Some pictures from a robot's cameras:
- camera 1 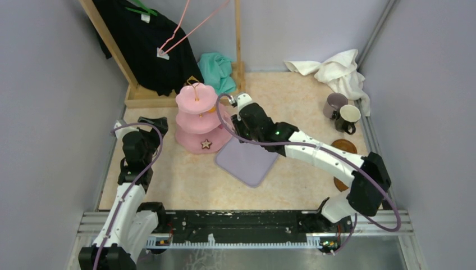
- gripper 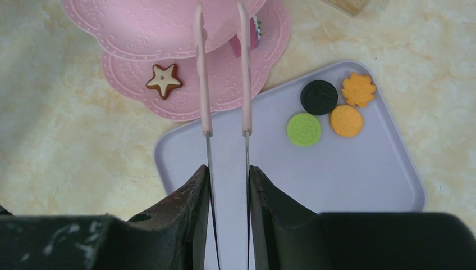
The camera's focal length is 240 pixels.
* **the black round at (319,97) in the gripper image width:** 4.7 centimetres
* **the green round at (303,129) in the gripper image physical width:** 4.5 centimetres
